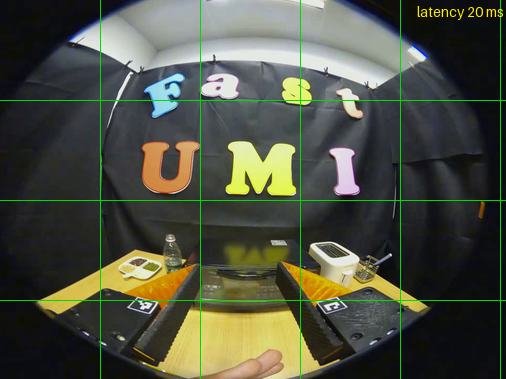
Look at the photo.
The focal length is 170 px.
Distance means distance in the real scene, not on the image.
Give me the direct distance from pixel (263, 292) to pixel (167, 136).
~85.6 centimeters

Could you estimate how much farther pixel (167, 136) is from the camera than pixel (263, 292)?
~40.7 centimeters

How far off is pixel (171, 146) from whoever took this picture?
~74.6 centimeters

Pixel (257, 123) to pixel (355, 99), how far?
~71.9 centimeters

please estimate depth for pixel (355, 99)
~80.5 centimeters

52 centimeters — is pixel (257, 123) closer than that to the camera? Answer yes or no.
no

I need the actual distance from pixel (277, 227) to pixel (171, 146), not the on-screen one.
~68.5 centimeters

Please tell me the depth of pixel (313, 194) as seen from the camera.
~77.8 centimeters

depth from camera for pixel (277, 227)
~75.5 centimeters

